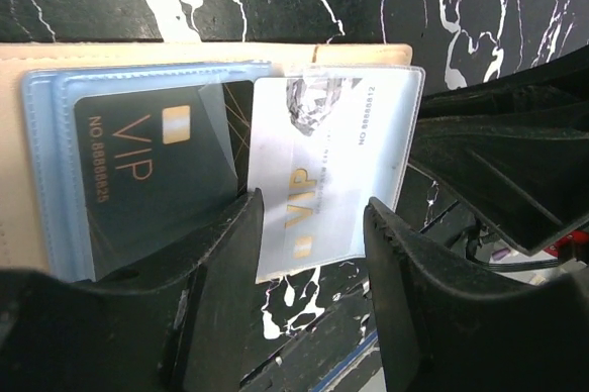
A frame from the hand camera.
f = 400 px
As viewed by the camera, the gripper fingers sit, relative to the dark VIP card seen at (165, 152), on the right.
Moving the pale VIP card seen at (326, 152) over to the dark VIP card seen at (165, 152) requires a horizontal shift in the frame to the left.
